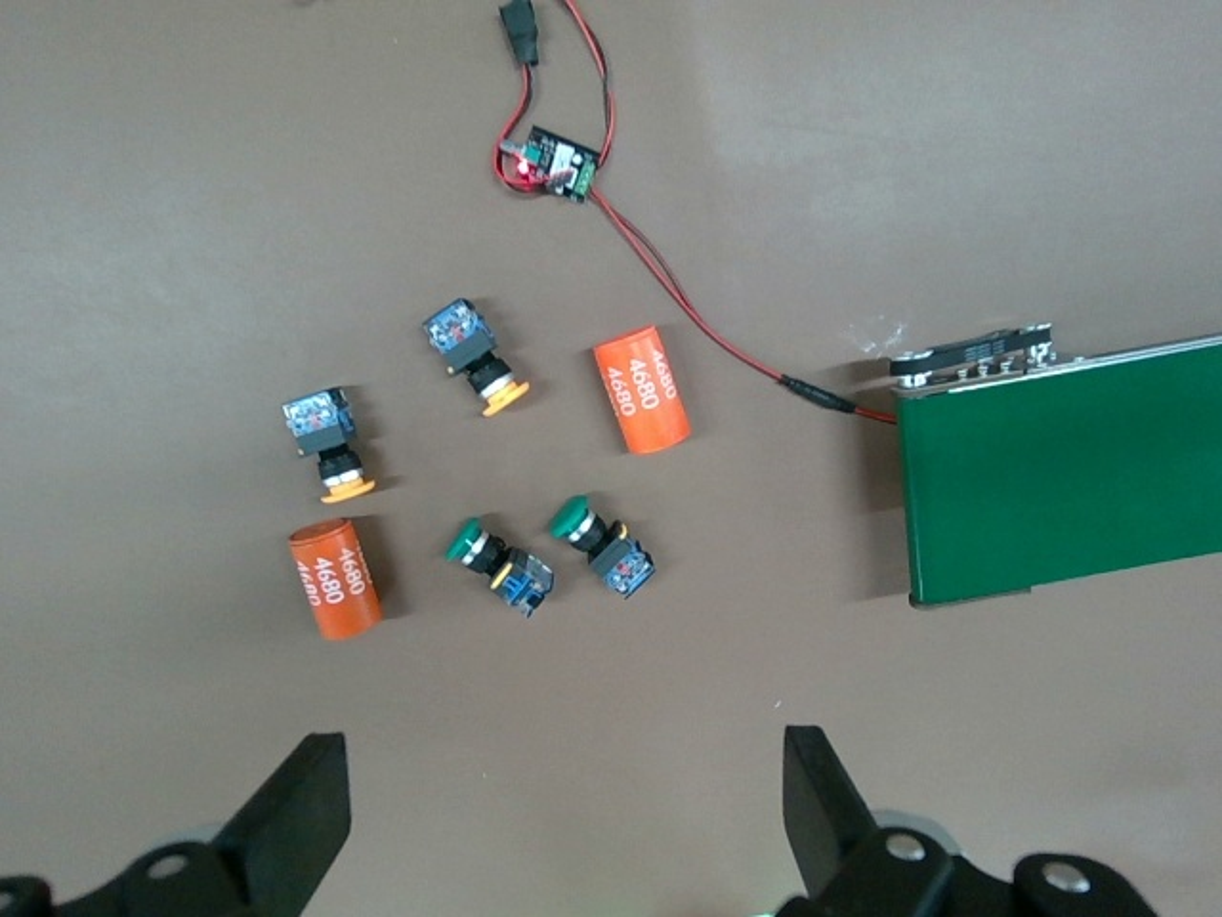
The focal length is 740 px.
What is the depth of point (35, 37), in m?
0.473
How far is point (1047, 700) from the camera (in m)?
0.619
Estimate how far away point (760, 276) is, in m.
0.528
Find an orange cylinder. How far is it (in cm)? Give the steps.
Pixel: (333, 572)
Edges: (318, 525), (354, 635)
Size in pixels = √((354 - 318)² + (635 - 525)²) = 116 px
True size ≈ 8.5 cm
Depth = focal length · true size / size in pixels = 740 · 8.5 / 116 = 54.2 cm
